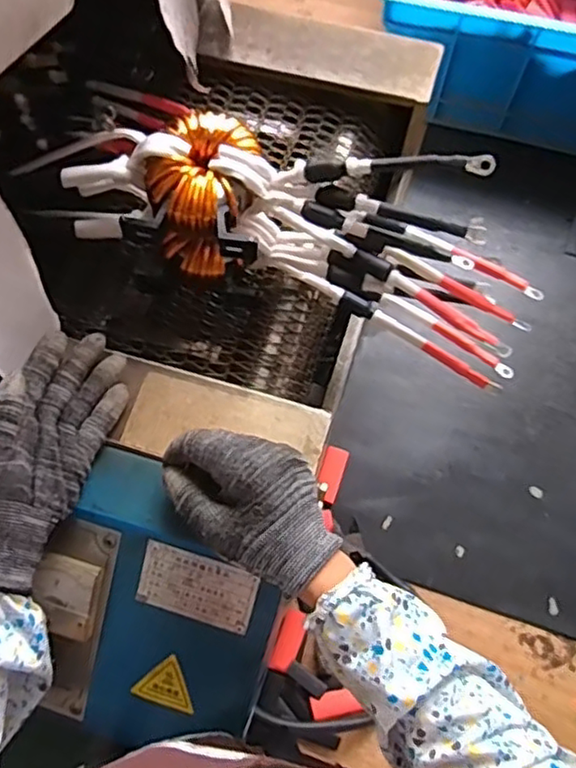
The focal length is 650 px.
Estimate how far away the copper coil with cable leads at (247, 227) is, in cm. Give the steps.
Edge pixels: (14, 170), (507, 353)
Real size: about 40.1 cm
Size in the image = sqrt((507 - 14)^2 + (353 - 170)^2) = 526 px
Distance from the camera = focal length * real size / size in the image = 650 * 40.1 / 526 = 49.6 cm
